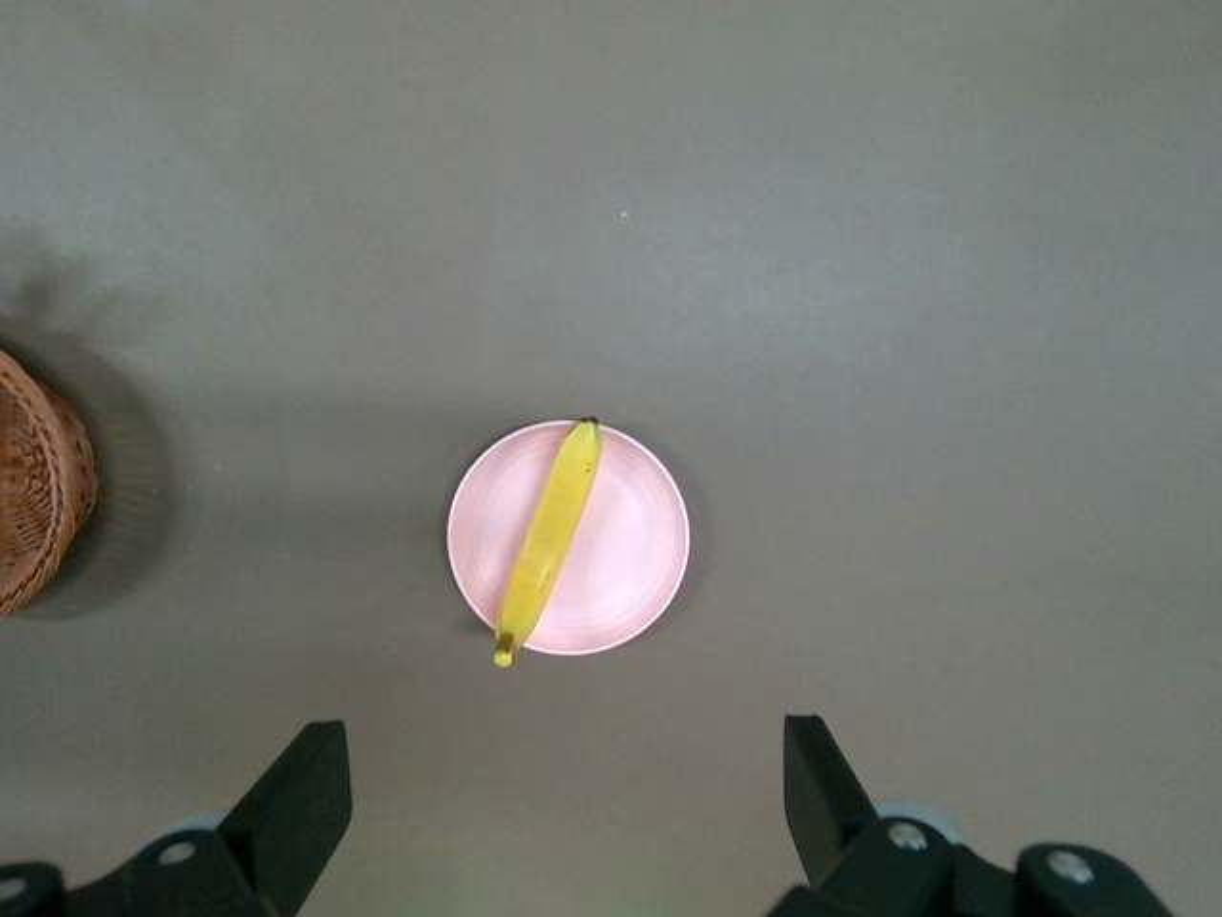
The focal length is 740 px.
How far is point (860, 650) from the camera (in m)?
0.641
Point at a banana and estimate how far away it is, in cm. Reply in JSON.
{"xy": [547, 543], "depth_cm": 58.9}
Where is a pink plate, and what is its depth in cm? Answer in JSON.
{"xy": [638, 514], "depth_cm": 61.3}
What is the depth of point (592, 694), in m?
0.650
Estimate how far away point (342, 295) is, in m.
0.590
